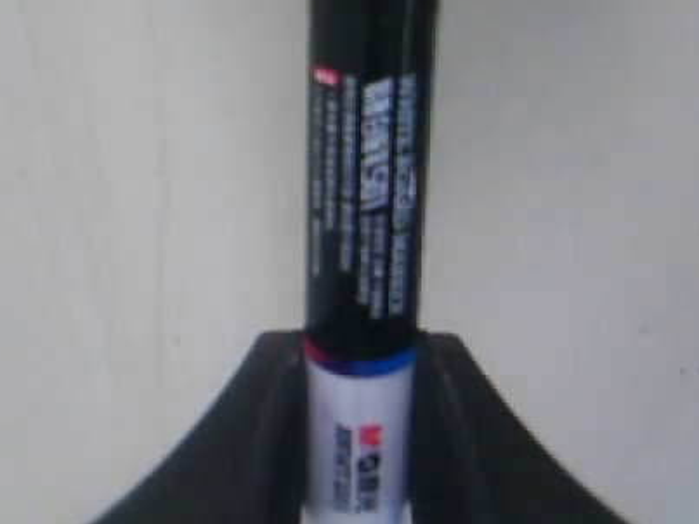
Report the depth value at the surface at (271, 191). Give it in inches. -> It's roughly 5.9 in from the lens.
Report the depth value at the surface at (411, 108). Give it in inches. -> It's roughly 3.4 in from the lens.
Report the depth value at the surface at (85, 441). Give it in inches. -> It's roughly 7.0 in from the lens.
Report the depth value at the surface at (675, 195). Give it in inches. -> It's roughly 6.4 in from the lens.
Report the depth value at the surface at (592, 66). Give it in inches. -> It's roughly 5.7 in from the lens.
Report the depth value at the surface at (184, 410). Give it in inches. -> It's roughly 6.9 in from the lens.
